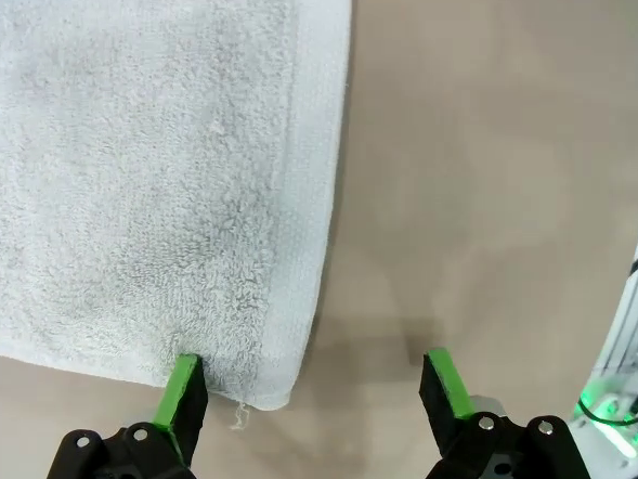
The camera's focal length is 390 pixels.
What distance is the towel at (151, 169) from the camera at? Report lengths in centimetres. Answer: 12.0 centimetres
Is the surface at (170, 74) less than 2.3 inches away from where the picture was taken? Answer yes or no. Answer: No
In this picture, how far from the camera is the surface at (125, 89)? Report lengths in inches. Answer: 4.4 inches
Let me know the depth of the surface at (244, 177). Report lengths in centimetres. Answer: 12.3 centimetres
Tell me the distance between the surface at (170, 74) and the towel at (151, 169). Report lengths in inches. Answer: 1.3 inches
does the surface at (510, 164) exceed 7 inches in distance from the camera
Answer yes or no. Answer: No
